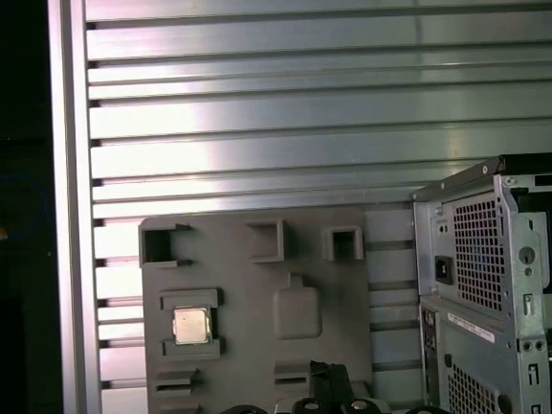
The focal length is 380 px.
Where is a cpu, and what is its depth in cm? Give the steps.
Position in the image: (192, 326)
Edge pixels: (173, 326), (210, 326)
Size in the image = 210 - 173 = 37 px
Real size ~ 3.5 cm
Distance = focal length * real size / size in the image = 380 * 3.5 / 37 = 35.9 cm
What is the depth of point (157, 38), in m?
0.381
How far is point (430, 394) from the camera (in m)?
0.346
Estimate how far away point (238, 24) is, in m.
0.383
